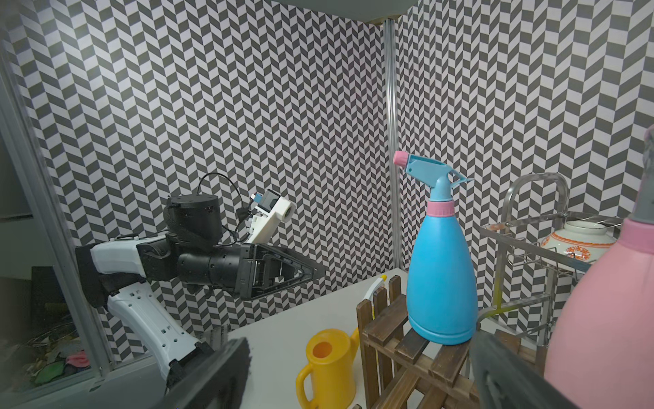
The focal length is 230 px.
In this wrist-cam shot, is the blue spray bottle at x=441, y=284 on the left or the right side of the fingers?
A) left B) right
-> B
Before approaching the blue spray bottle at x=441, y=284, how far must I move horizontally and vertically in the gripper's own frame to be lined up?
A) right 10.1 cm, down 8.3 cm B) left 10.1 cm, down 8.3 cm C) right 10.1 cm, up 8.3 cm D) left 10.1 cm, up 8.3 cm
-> A
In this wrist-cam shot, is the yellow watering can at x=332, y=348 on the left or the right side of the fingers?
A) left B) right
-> A
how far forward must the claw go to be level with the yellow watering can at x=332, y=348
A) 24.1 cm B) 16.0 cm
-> A
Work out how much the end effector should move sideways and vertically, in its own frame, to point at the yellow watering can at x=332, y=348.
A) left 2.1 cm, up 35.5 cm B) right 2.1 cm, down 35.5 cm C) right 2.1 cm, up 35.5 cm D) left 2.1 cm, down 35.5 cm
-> D
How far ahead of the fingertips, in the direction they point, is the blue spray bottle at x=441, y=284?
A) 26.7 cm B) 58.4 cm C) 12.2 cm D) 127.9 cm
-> C
